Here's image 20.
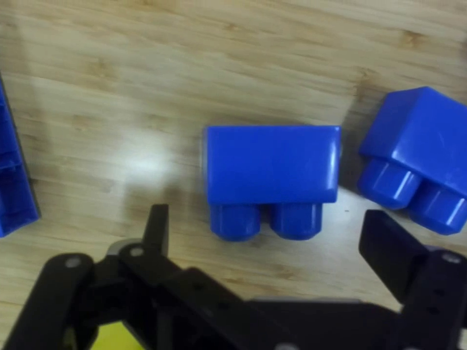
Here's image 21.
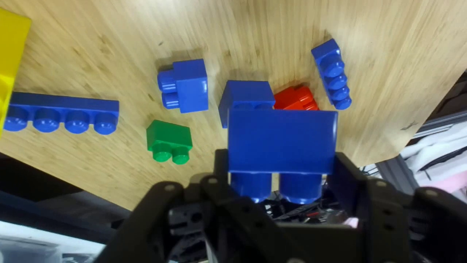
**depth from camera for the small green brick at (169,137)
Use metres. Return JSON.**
{"result_m": 0.401}

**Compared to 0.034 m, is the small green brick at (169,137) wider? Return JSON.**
{"result": true}

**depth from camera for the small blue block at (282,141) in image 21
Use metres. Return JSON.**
{"result_m": 0.148}

